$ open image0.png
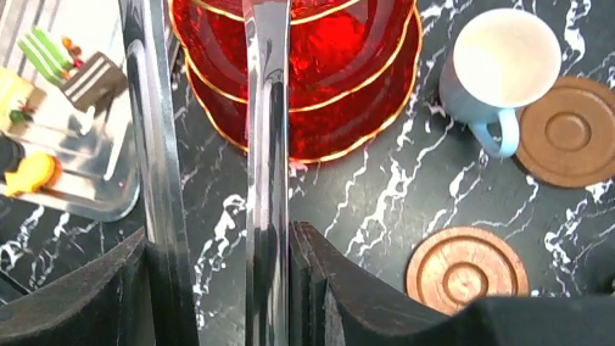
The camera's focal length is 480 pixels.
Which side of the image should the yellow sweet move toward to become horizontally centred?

Right

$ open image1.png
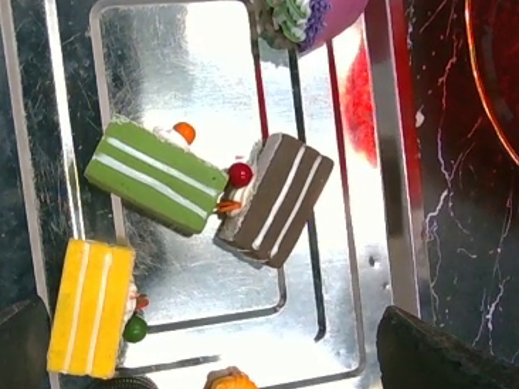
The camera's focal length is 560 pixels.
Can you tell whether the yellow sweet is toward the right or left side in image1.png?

Left

